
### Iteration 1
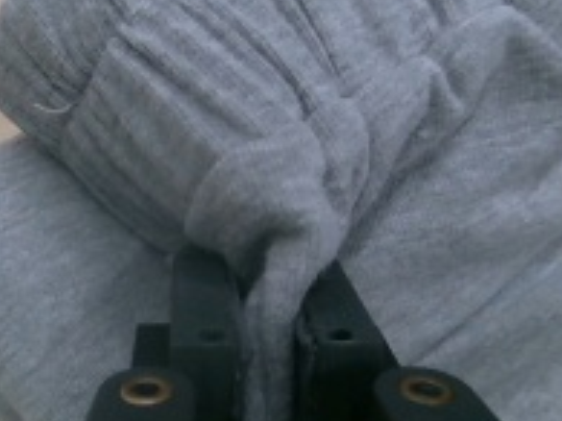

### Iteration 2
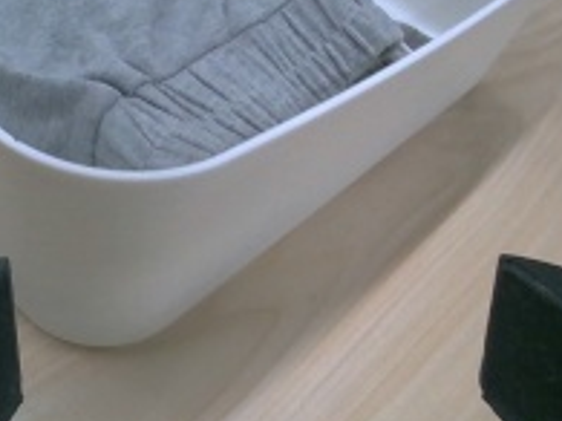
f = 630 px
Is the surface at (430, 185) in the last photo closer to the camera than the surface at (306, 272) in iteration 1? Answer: No.
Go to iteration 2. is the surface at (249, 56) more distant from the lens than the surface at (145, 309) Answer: Yes.
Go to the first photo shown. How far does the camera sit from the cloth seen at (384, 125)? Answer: 104 mm.
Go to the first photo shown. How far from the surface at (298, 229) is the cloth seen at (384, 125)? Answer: 26 mm.
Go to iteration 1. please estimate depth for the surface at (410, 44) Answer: 115 mm.
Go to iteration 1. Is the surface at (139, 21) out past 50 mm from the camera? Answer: Yes.
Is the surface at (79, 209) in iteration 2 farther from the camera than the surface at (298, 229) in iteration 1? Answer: Yes.
